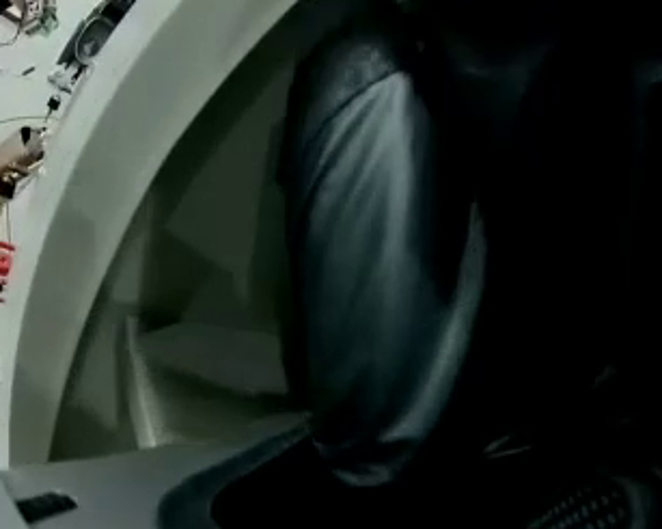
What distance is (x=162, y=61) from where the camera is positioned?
0.08 m

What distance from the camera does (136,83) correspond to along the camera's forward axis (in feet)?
0.28

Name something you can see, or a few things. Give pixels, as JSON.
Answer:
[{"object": "dark folded umbrella", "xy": [369, 242]}]

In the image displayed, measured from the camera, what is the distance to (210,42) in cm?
10.2

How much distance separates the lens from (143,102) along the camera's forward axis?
0.10m

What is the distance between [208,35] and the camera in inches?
3.94
